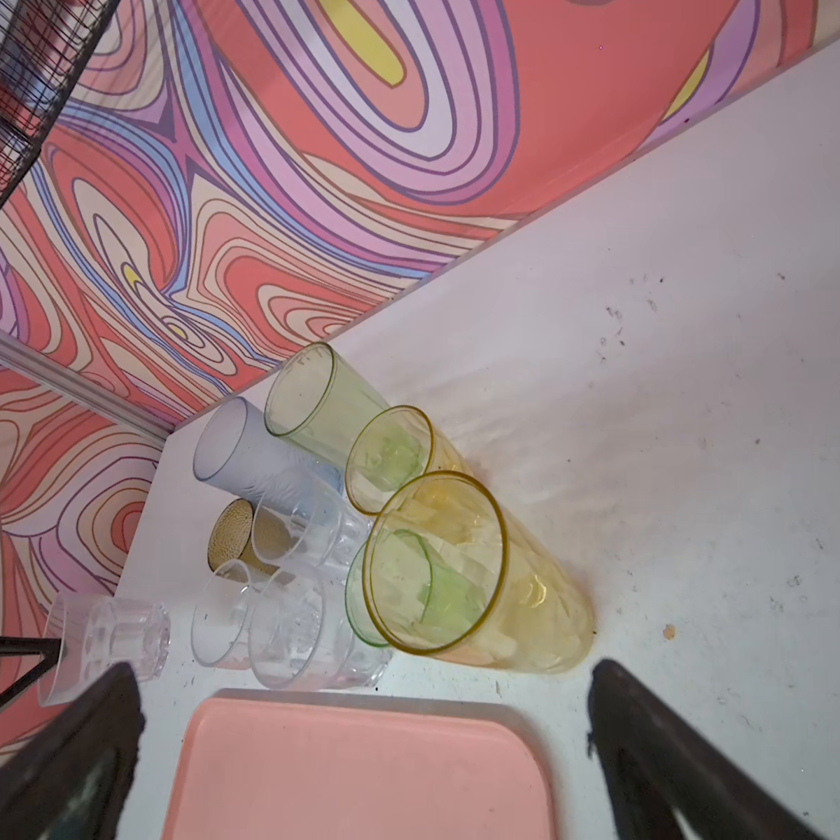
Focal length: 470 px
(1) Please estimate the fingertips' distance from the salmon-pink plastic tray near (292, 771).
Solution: 37.5 cm, roughly.
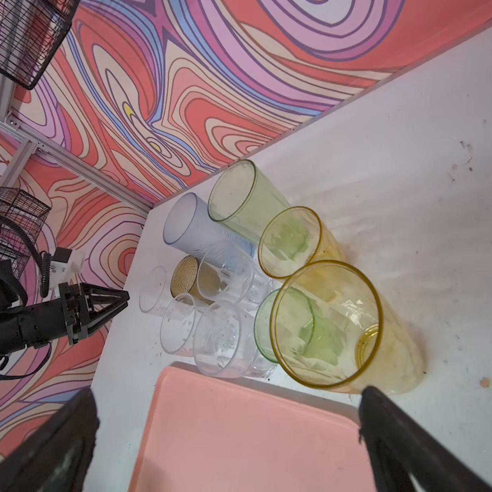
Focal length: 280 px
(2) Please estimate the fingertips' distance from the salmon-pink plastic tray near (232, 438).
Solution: 32.5 cm, roughly.
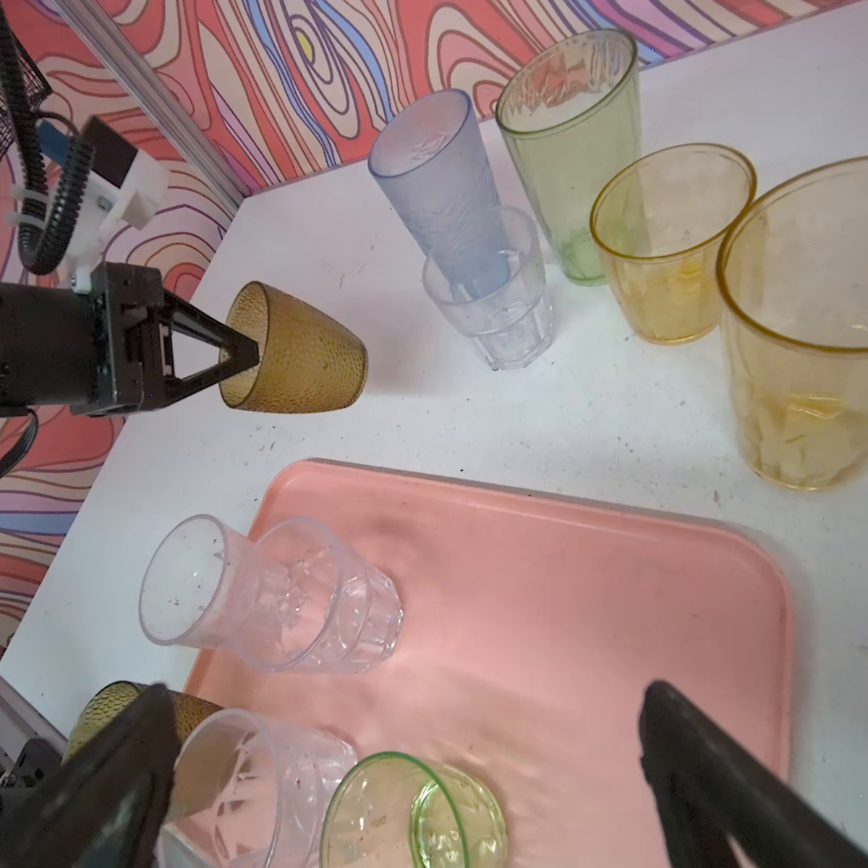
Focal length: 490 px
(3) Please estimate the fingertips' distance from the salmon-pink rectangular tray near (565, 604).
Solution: 22.7 cm, roughly.
